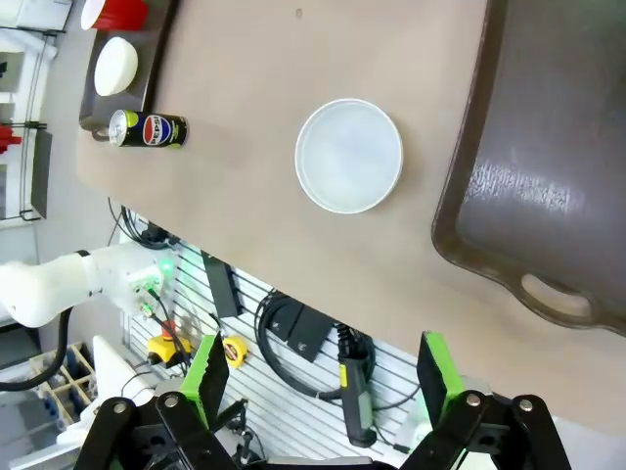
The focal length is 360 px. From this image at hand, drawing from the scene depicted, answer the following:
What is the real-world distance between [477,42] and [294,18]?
22.8cm

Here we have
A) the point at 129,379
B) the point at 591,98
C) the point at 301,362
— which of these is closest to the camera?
the point at 591,98

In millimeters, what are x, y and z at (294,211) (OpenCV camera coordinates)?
(-28, -37, 429)

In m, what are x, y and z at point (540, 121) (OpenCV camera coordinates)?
(0.211, -0.115, 0.278)

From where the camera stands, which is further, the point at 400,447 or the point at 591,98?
the point at 400,447

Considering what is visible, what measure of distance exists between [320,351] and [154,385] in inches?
21.47

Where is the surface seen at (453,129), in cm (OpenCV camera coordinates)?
(13.5, -11.3, 32.6)

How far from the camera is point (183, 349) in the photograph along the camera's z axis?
2.495 ft

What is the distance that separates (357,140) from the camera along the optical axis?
374 mm

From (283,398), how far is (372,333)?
37.3 centimetres

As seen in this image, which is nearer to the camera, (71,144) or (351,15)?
(351,15)

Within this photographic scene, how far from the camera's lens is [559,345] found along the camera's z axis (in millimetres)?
299

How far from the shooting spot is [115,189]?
24.59 inches

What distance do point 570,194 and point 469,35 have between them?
18.8cm

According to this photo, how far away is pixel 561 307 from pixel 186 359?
761 millimetres

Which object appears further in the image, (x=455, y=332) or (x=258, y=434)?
(x=258, y=434)

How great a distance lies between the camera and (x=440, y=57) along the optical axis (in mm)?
317

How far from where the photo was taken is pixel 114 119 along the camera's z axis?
41.9 centimetres

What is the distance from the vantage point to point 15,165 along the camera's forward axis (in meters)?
2.70

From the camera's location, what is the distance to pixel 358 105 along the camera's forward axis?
13.26 inches

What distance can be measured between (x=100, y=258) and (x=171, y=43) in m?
0.47

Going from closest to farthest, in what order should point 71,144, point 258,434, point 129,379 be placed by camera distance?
point 258,434, point 129,379, point 71,144

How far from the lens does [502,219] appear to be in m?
0.31
